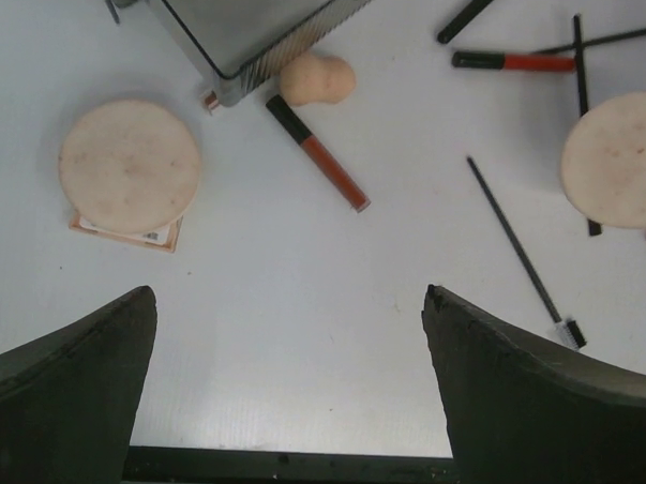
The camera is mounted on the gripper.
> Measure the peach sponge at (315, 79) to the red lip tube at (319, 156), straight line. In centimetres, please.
5.3 cm or so.
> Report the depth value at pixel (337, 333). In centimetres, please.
The depth is 33.9 cm.
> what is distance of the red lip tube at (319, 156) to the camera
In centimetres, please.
Its depth is about 33.3 cm.
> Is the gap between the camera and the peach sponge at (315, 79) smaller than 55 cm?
Yep
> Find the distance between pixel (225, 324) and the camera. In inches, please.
12.7 in or so.
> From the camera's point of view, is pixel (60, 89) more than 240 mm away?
Yep
